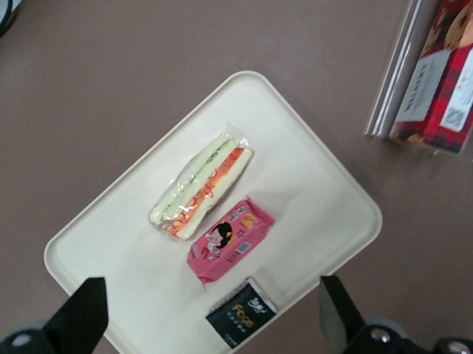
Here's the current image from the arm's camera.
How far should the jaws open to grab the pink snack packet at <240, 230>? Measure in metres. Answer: 0.052 m.
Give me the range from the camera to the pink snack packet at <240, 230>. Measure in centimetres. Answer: 41.6 cm.
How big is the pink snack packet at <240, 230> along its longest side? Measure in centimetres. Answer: 10.7 cm.
